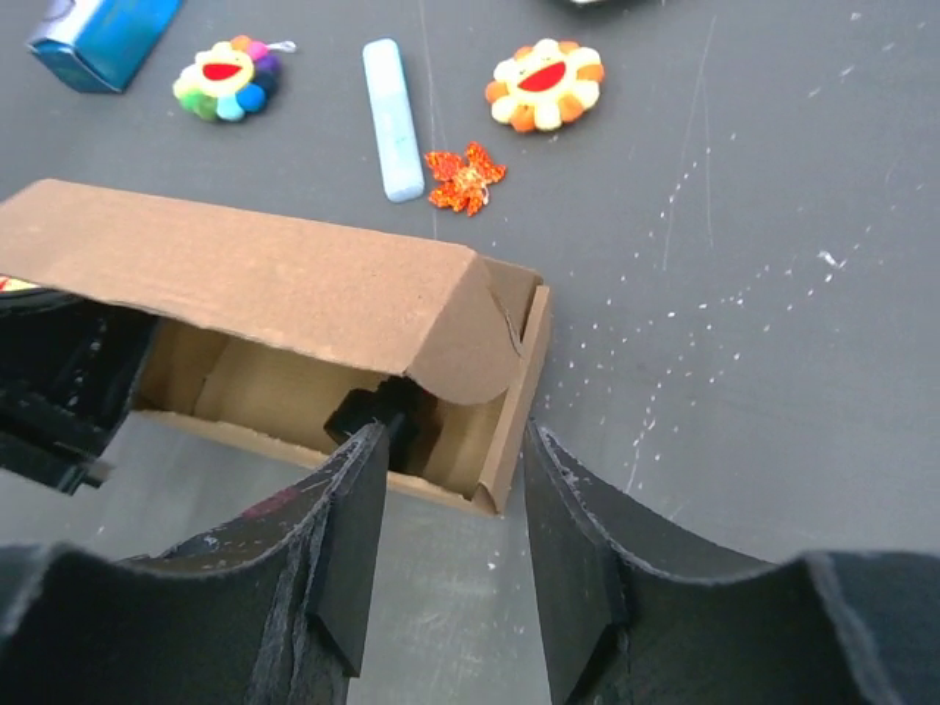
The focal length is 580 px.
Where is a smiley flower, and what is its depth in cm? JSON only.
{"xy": [544, 88], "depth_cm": 32.6}
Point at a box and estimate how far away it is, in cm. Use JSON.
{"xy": [288, 312], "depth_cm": 15.8}
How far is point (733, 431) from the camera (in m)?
0.259
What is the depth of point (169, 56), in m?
0.431
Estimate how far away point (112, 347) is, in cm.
23.9
